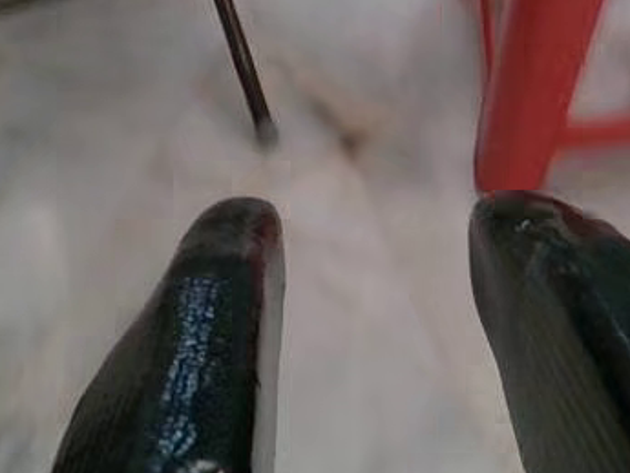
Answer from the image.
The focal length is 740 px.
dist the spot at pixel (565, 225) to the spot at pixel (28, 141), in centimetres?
90.4 centimetres
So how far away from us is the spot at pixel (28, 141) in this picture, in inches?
35.1 inches
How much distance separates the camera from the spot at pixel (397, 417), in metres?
0.720 metres
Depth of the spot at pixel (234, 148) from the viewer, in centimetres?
84.5 centimetres
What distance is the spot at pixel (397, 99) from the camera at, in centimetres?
83.7 centimetres
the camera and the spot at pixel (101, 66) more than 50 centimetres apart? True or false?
true
